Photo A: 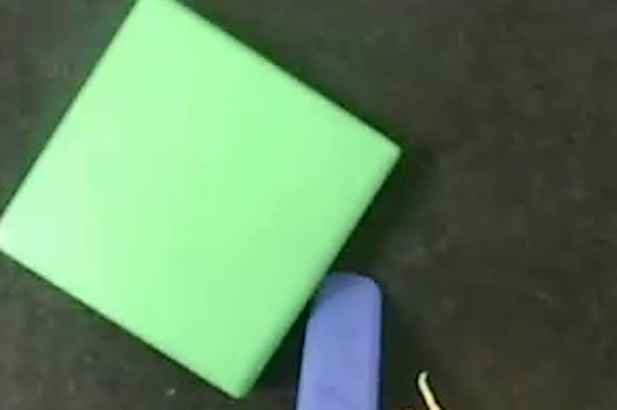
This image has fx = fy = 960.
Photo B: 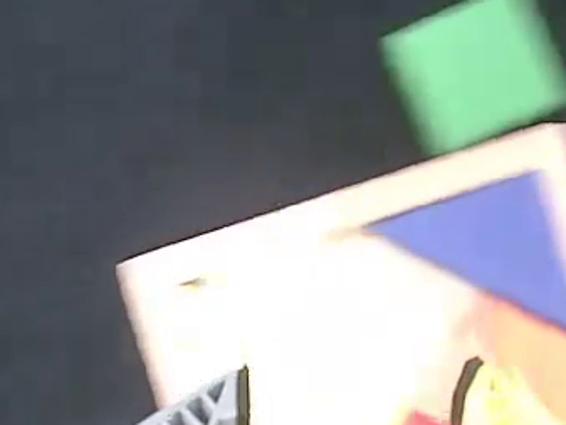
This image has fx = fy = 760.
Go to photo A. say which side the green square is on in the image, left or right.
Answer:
left
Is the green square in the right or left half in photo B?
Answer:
right
